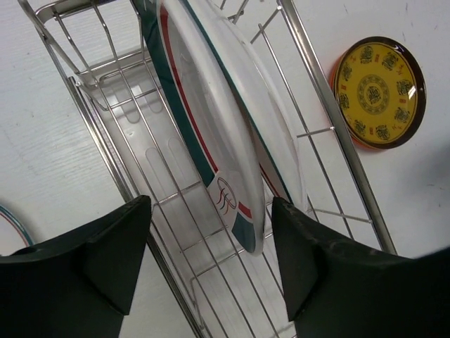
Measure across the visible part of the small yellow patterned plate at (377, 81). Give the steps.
True span ≈ 15.2 cm
Edge pixels: (360, 40), (403, 143)
Span in the image = √((403 − 360)² + (143 − 40)²) = 112 px
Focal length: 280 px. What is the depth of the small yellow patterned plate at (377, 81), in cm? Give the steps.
Depth = focal length × true span ÷ span in the image = 280 × 15.2 ÷ 112 = 38.0 cm
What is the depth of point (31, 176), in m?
0.297
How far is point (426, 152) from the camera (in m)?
0.422
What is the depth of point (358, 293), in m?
0.055
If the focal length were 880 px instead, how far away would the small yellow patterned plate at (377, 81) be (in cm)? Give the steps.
Depth = focal length × true span ÷ span in the image = 880 × 15.2 ÷ 112 = 119.4 cm
